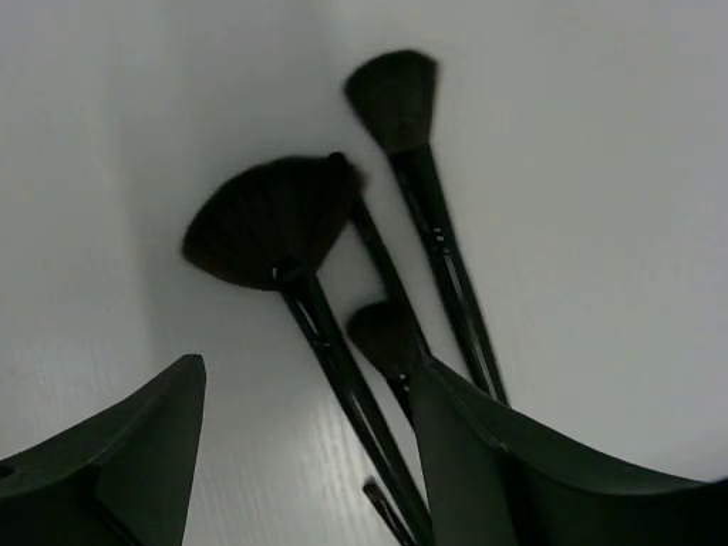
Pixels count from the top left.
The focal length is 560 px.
### From the jaws, how far left or right is the thin black brush at (390, 93) (cm)? Roughly is fine.
3 cm to the right.

### What's the forward offset of the thin black brush at (390, 93) from the fingertips along the tool axis (cm)? Roughly is fine.
12 cm.

